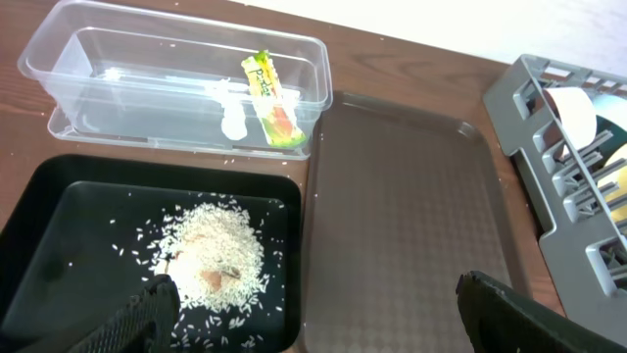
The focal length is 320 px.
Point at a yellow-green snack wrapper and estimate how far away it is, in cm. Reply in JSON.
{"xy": [277, 117], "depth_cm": 38.4}
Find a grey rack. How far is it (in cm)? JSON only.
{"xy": [582, 240], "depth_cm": 40.6}
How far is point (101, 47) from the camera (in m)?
0.421
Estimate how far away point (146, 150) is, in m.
0.400
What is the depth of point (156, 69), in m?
0.456
